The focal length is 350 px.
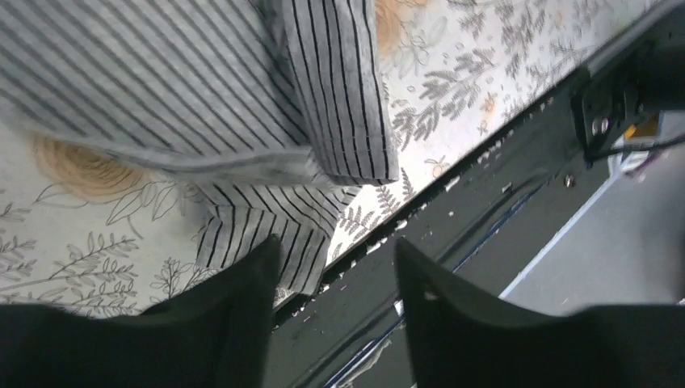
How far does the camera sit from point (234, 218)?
0.552 ft

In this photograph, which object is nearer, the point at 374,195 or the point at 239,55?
the point at 239,55

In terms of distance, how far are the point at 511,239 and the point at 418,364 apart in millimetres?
211

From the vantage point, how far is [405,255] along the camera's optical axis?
12.5 centimetres

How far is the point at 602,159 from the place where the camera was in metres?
0.323

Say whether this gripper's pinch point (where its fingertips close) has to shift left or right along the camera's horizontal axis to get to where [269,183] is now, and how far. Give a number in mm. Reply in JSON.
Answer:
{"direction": "left", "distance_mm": 34}

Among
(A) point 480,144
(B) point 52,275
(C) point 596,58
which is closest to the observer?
(B) point 52,275

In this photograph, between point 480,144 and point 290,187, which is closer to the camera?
point 290,187

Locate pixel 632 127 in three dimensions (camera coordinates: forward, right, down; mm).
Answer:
(331, 277, -68)

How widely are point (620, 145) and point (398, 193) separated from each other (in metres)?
0.273

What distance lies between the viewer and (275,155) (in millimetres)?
167

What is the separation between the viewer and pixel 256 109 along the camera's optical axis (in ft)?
0.518

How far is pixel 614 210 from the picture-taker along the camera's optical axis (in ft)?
1.195

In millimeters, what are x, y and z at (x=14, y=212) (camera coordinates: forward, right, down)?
(132, -126, 5)

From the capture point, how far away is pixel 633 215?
388 mm

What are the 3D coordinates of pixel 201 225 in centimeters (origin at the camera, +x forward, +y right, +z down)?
(16.6, -6.9, 1.3)

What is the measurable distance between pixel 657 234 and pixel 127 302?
1.856 ft

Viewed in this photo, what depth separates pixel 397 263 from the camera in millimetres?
143

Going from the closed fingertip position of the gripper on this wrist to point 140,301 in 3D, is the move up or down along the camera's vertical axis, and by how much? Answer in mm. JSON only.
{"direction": "down", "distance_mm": 29}

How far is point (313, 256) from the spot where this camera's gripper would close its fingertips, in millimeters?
38

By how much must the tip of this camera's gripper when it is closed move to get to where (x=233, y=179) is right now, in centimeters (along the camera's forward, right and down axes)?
(1.2, -4.9, -2.7)

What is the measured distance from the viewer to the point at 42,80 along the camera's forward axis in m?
0.121

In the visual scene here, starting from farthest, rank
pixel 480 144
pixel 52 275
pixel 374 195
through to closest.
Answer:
pixel 480 144 > pixel 374 195 > pixel 52 275

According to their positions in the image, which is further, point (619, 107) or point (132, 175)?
point (619, 107)

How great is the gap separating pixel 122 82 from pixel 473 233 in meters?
0.235

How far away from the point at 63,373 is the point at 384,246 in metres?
0.194

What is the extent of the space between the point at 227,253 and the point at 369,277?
9.3 cm
